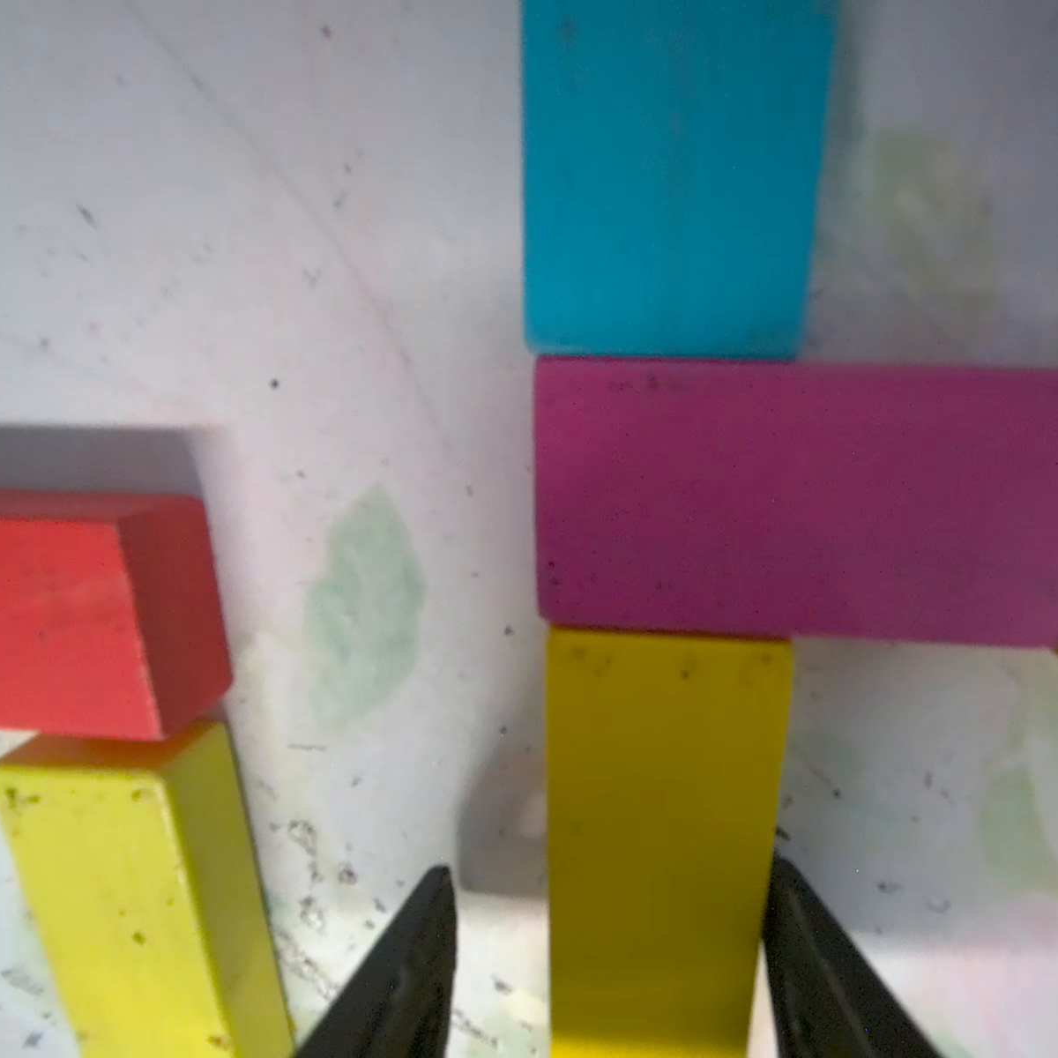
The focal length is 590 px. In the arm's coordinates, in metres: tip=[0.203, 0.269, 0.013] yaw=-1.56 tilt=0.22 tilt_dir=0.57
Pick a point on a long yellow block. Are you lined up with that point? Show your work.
Long yellow block: pixel (667, 807)
Spot straight below the gripper: (591, 882)
Gap right in the image ≈ 0.011 m
Gap up in the image ≈ 0.025 m
Image right, in the arm's axes = (cos(yaw), sin(yaw)) = (cos(-1.56), sin(-1.56)) = (0.011, -1.000)
Image up, in the arm's axes = (-sin(yaw), cos(yaw)) = (1.000, 0.011)
Move = gap right * image right + gap up * image up = 0.011 * (0.011, -1.000) + 0.025 * (1.000, 0.011) = (0.025, -0.011) m
Target = tip + move = (0.203, 0.269) + (0.025, -0.011) = (0.228, 0.258) m
Length of the move = sqrt(0.025^2 + (-0.011)^2) = 0.027 m
Lined up (within 0.02 m)? 0.027 >= 0.02, so no
